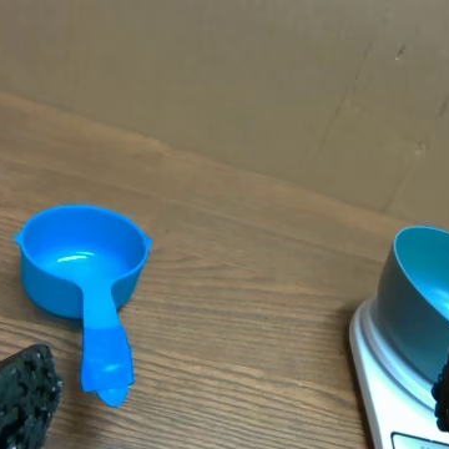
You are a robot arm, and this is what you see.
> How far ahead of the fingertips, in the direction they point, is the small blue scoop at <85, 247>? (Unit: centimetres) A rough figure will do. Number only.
22
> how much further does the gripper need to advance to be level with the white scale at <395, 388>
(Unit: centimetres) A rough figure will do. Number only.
15
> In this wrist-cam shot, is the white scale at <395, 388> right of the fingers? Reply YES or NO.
YES
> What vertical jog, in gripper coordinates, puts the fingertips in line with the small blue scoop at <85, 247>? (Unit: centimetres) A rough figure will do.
down: 9
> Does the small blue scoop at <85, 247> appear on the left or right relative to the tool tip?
left
